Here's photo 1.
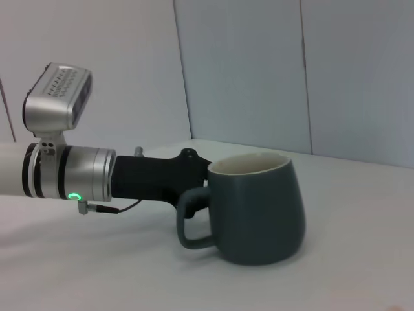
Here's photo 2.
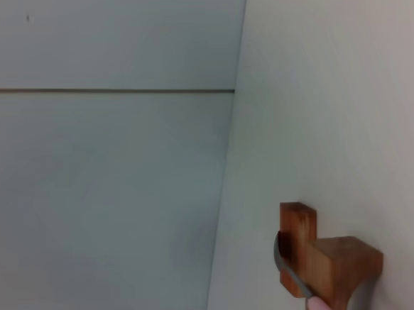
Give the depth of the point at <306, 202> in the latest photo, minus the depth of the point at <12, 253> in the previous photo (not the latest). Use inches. -5.8 inches.
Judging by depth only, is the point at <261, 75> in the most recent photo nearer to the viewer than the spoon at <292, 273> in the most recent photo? No.
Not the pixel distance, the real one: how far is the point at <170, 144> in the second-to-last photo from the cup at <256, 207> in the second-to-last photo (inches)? About 25.2 inches.
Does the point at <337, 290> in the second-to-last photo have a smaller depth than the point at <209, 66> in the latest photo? Yes.
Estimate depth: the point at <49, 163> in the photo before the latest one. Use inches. About 15.3 inches.
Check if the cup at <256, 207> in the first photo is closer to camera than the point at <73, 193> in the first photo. Yes.
